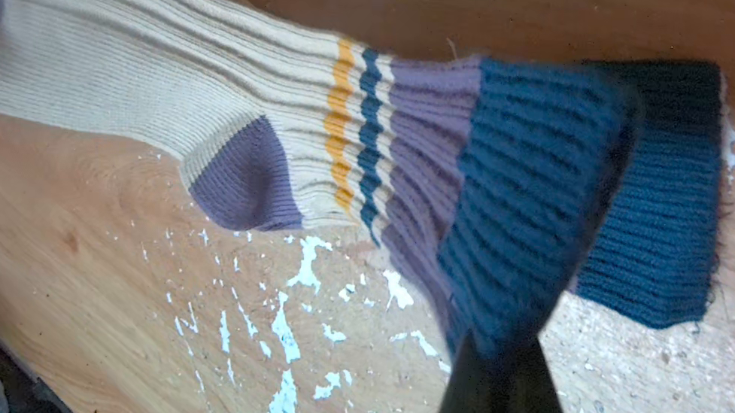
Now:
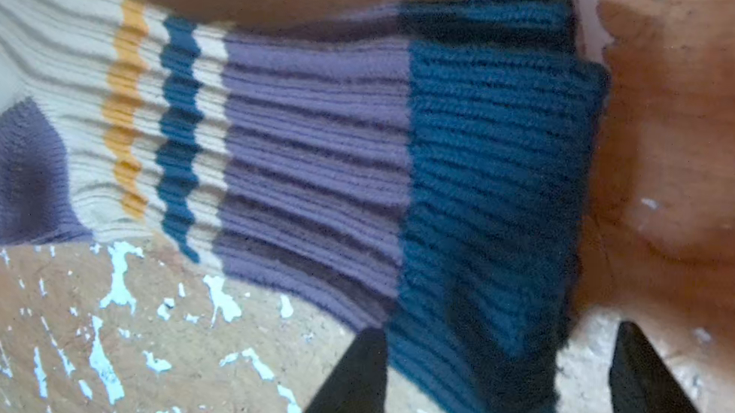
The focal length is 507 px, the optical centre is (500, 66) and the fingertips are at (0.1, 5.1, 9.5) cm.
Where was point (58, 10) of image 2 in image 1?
[285, 48]
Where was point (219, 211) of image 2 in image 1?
[385, 205]
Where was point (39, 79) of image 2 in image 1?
[269, 101]
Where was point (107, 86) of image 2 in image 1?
[327, 106]
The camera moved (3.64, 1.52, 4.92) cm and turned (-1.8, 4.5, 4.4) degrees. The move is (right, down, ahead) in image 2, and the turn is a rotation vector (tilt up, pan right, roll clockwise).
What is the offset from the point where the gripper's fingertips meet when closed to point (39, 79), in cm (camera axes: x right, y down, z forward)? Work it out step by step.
Match in image 1: (269, 101)
Lens distortion: small
With the camera's turn undone = (269, 101) rotated by (1.8, -4.5, -4.4) degrees = (223, 106)
Shift in x = 223 - 39 = 184 px
Pixels from centre = 223 - 500 = -277 px
Depth = (focal length × move right - pixels from centre × move ahead) / shift = (507 × 3.64 - (-277) × 4.92) / 184 = (1845.48 - (-1362.84)) / 184 = 3208.32 / 184 = 17.4 cm
Right of the camera = (x - centre x) × depth / focal length = (39 - 500) × 17.4 / 507 = -15.8 cm
Down from the camera = (y - centre y) × depth / focal length = (79 - 66) × 17.4 / 507 = 0.4 cm
Offset = (right, down, depth) - fingertips = (-15.8, 0.4, 17.4) - (0.1, 5.1, 9.5) = (-15.9, -4.7, 7.9) cm
Is that point where the fingertips would close? no
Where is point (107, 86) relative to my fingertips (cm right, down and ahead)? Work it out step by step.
Match in image 1: (327, 106)
Lens distortion: small
With the camera's turn undone = (327, 106) rotated by (1.8, -4.5, -4.4) degrees = (285, 106)
Shift in x = 285 - 107 = 178 px
Pixels from centre = 285 - 500 = -215 px
Depth = (focal length × move right - pixels from centre × move ahead) / shift = (507 × 3.64 - (-215) × 4.92) / 178 = (1845.48 - (-1057.8)) / 178 = 2903.28 / 178 = 16.3 cm
Right of the camera = (x - centre x) × depth / focal length = (107 - 500) × 16.3 / 507 = -12.6 cm
Down from the camera = (y - centre y) × depth / focal length = (86 - 66) × 16.3 / 507 = 0.6 cm
Offset = (right, down, depth) - fingertips = (-12.6, 0.6, 16.3) - (0.1, 5.1, 9.5) = (-12.7, -4.5, 6.8) cm
Is that point where the fingertips would close? no
